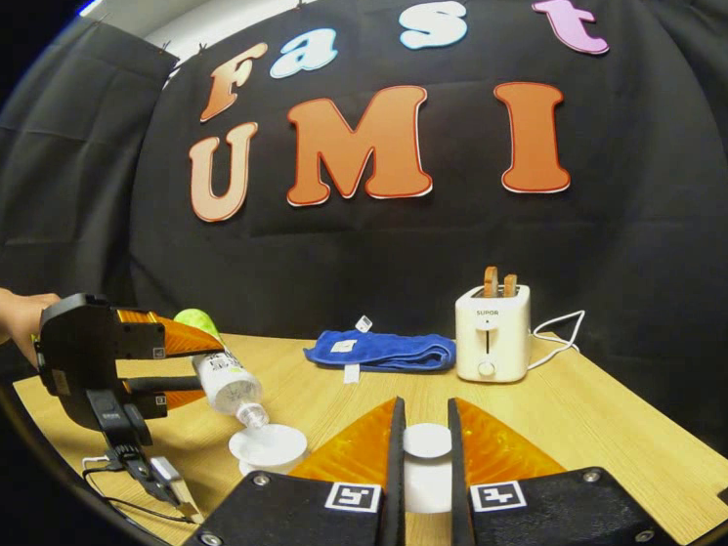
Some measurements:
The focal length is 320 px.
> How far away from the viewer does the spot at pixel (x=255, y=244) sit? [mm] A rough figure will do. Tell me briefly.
That's 827 mm.
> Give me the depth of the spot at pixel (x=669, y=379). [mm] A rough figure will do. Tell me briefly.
About 394 mm from the camera.
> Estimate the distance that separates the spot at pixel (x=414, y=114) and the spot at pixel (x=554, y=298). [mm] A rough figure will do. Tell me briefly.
Roughly 573 mm.
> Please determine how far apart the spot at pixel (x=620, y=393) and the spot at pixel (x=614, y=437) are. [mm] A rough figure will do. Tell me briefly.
Straight line: 115 mm.
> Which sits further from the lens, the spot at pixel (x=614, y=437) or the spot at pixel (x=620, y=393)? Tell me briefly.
I'd go with the spot at pixel (x=620, y=393).
